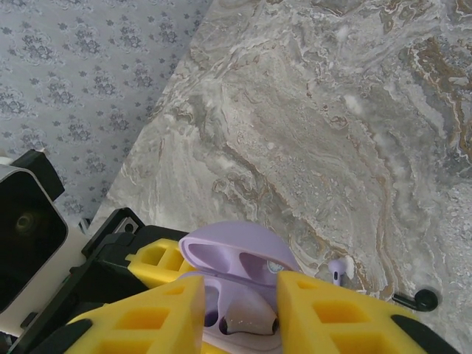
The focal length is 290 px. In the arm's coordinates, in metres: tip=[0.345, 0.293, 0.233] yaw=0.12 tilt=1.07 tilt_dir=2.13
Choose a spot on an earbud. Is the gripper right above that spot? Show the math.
Earbud: pixel (425, 302)
Where the gripper would land: (252, 288)
Error right in the image ≈ 0.024 m
Error up in the image ≈ 0.003 m
Image right, in the arm's axes = (cos(yaw), sin(yaw)) = (cos(0.12), sin(0.12)) = (0.993, 0.120)
Image up, in the arm's axes = (-sin(yaw), cos(yaw)) = (-0.120, 0.993)
Move = error right × image right + error up × image up = 0.024 × (0.993, 0.120) + 0.003 × (-0.120, 0.993) = (0.023, 0.006) m
New position = tip + move = (0.345, 0.293) + (0.023, 0.006) = (0.368, 0.299) m
Length of the move = √(0.023² + 0.006²) = 0.024 m
Lined up (within 0.02 m)? 0.024 ≥ 0.02, so no
